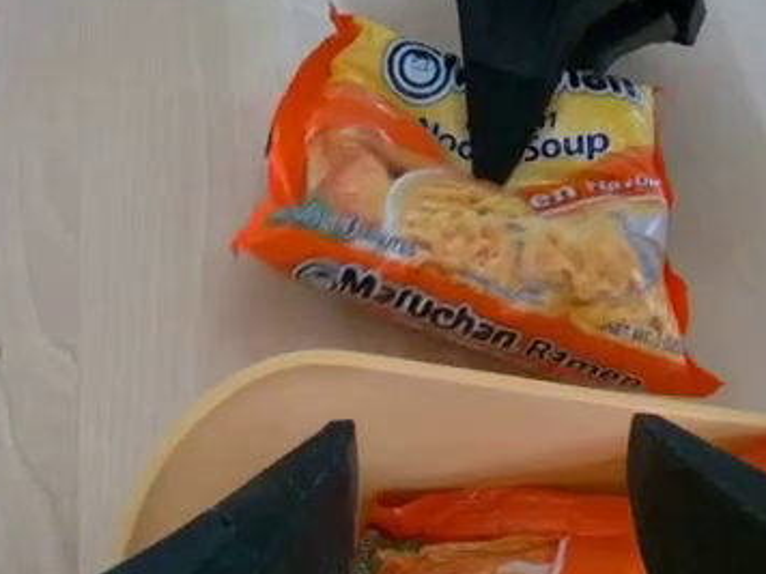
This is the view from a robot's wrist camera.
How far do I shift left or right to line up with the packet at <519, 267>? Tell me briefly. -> Maybe 1.7 cm to the right.
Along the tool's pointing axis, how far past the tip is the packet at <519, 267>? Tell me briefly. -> Estimated 9.9 cm.
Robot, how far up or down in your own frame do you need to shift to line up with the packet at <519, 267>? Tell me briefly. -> Around 0.5 cm up, I think.
